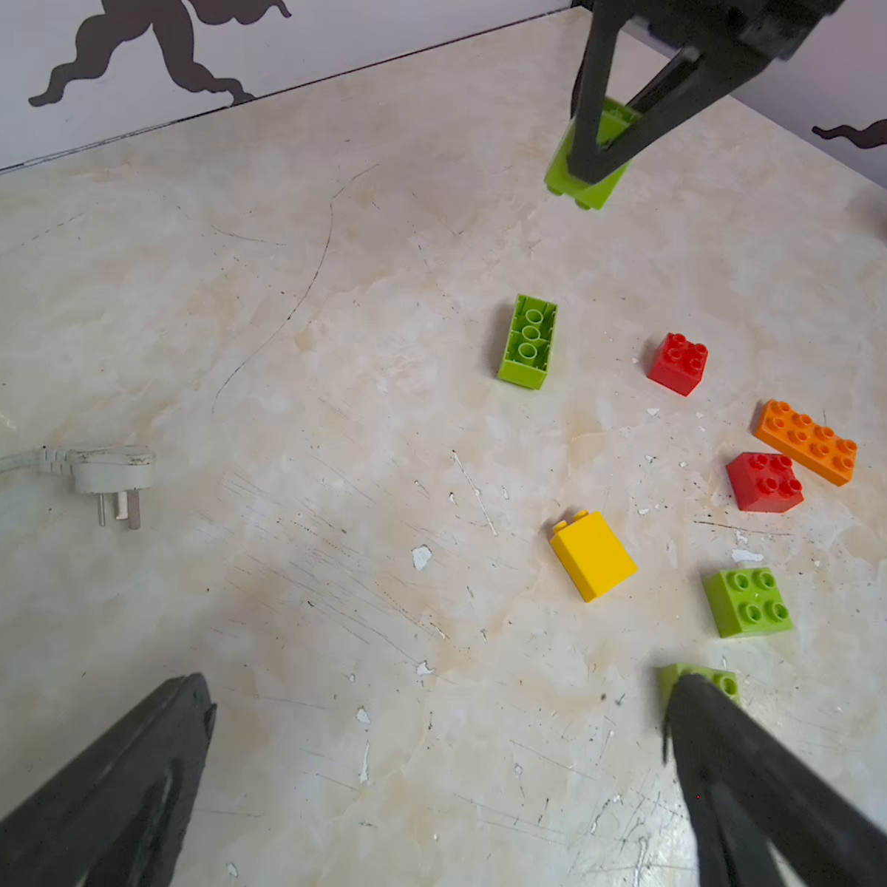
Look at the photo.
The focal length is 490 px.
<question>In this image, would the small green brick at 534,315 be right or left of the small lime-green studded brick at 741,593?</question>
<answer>left</answer>
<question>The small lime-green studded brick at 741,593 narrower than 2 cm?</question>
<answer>No.</answer>
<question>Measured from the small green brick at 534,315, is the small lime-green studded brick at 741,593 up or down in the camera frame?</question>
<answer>down</answer>
